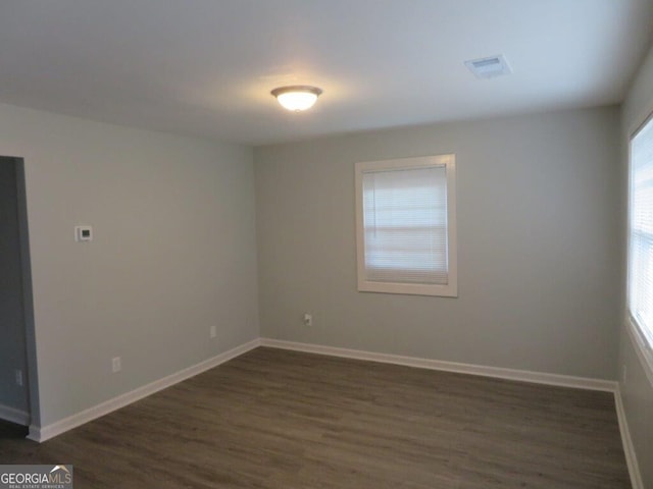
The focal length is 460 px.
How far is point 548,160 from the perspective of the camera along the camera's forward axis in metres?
4.00

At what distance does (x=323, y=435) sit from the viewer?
3.30m

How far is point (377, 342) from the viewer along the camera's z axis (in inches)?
194

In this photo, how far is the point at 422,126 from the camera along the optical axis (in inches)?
177

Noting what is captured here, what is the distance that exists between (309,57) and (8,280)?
9.58 ft

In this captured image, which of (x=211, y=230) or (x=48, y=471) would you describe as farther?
(x=211, y=230)

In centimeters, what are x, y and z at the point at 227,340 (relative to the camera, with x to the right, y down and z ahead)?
(-110, 107, 512)

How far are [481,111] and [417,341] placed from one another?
229 centimetres

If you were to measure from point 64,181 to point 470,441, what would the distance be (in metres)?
3.49

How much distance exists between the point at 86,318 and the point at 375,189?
9.54 ft

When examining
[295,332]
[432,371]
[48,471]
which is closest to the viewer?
[48,471]

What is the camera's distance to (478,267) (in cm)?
435

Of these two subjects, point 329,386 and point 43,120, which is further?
point 329,386

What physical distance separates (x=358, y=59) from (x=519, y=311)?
9.34 ft

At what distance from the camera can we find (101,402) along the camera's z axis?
3766 mm

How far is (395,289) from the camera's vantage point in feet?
15.6

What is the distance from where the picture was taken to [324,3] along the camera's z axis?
1795 millimetres

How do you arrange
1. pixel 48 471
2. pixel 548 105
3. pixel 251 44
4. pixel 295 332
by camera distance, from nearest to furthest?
pixel 251 44, pixel 48 471, pixel 548 105, pixel 295 332

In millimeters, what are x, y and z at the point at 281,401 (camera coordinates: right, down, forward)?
(-385, 1338, 3920)

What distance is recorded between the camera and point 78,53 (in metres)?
2.26

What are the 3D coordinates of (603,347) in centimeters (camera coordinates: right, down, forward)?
(234, 87, 390)

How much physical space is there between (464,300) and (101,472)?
3264 millimetres

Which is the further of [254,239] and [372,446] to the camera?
[254,239]
